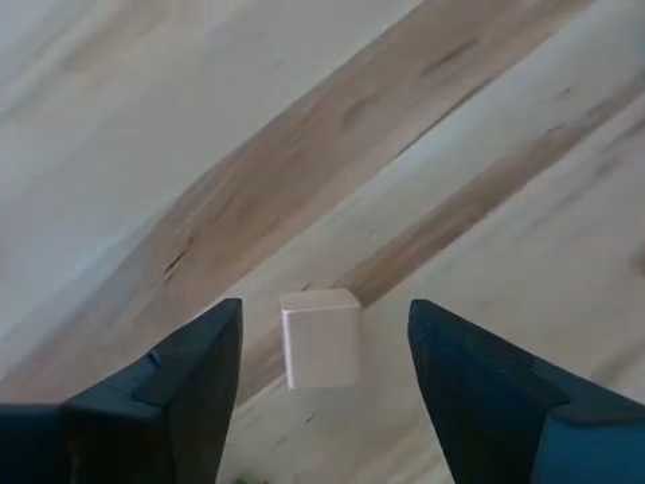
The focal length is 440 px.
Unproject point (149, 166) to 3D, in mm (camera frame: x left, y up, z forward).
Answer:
(73, 32, 178)

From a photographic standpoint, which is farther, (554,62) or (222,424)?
(554,62)

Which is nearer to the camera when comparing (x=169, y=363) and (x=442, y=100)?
(x=169, y=363)

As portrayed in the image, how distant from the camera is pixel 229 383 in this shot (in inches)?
3.53

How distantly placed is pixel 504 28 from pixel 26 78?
0.659 ft

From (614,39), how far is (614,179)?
0.197ft

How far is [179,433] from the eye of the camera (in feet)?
0.203

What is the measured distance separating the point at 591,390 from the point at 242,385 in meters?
0.153

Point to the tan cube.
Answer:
[320, 338]

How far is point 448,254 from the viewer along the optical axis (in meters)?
0.198

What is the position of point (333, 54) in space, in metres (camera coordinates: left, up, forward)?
(-0.004, 0.078, 0.183)

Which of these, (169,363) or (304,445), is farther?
(304,445)

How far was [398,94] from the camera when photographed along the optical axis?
0.188 meters

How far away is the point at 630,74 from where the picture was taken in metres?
0.199

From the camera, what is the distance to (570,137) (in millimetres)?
199

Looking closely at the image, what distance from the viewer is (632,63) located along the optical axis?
0.651ft

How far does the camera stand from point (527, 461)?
0.064m

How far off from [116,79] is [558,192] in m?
0.197
